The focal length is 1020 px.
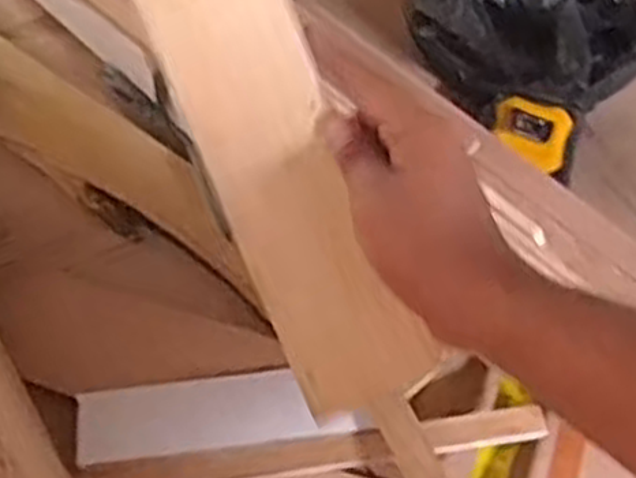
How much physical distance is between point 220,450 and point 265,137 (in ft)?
0.819

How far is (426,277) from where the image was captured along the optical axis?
452 millimetres

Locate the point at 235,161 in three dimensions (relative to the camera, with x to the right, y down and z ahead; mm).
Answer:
(-40, -38, 499)

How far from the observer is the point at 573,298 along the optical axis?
16.76 inches

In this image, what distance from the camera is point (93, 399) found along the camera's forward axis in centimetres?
66.5

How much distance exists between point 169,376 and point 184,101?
24.7cm

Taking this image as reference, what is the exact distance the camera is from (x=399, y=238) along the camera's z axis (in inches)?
17.99

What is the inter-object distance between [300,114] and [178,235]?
269mm

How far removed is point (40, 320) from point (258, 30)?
31.5cm

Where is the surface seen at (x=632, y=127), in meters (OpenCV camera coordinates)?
(0.243, -0.086, 0.766)

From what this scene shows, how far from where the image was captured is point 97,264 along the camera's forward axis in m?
0.738

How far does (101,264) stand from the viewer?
73.8 centimetres

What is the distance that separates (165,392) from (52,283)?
0.418 ft

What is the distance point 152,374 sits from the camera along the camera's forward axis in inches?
27.21

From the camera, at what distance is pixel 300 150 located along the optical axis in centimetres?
49.6

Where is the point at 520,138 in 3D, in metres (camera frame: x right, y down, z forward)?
(0.146, -0.073, 0.724)

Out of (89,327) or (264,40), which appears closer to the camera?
(264,40)

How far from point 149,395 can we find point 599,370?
1.125 ft

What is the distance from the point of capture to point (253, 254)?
0.501m
